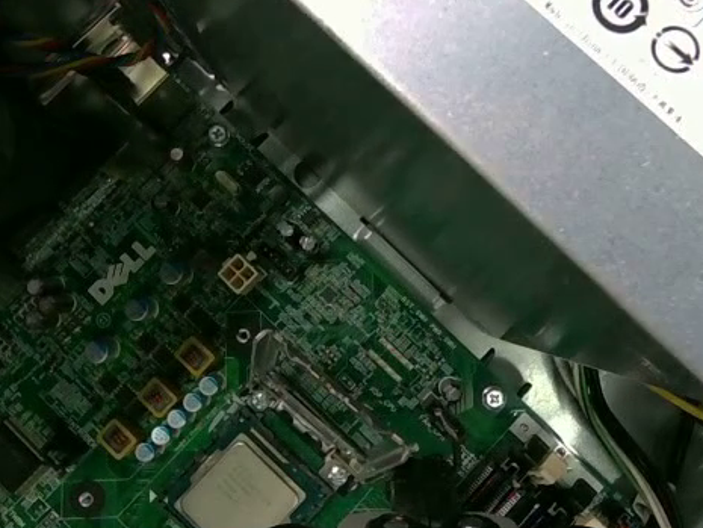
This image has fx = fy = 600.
the point at x=634, y=492 camera distance: 199 mm
measured distance the point at x=343, y=441 to the point at x=634, y=492: 100 mm
the point at x=89, y=264 depth estimate: 211 mm
the point at x=343, y=441 depth estimate: 201 mm
viewer distance to the point at x=97, y=224: 212 mm
spatial distance the point at x=549, y=418 to the point at x=473, y=510: 42 mm
